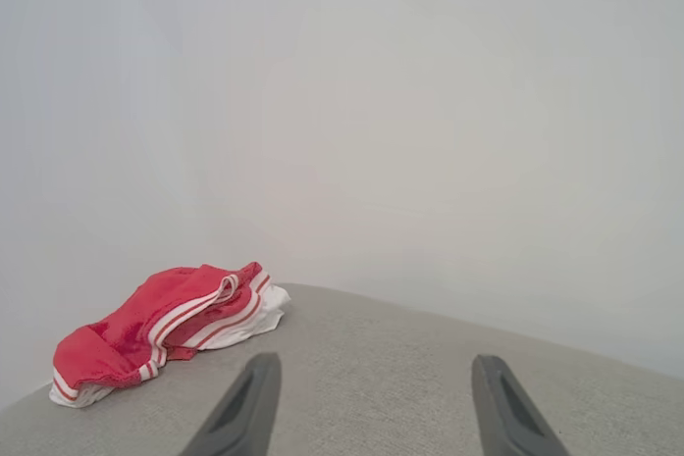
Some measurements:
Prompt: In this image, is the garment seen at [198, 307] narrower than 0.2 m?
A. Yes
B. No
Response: A

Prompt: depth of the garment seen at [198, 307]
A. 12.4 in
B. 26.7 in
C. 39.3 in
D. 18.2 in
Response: D

